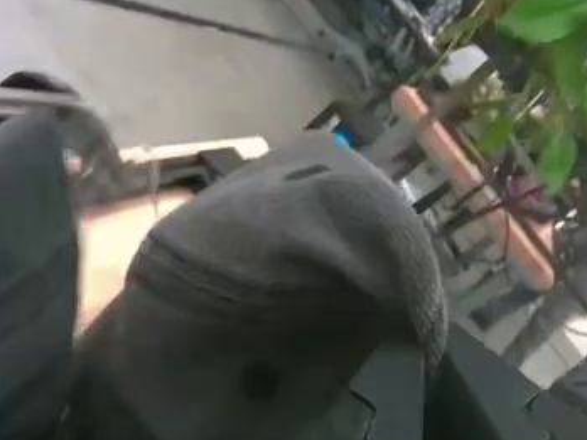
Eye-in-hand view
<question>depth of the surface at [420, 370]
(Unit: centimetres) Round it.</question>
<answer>Approximately 8 centimetres.</answer>
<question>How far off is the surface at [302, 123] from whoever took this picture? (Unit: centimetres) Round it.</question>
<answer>It's roughly 344 centimetres from the lens.</answer>
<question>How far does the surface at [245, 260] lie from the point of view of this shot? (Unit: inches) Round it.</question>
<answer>4 inches or so.</answer>
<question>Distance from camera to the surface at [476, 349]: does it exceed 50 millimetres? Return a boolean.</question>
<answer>true</answer>
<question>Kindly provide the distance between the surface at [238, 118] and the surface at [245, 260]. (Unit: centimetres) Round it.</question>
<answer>Roughly 279 centimetres.</answer>
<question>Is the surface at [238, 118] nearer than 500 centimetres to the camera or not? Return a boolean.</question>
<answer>true</answer>
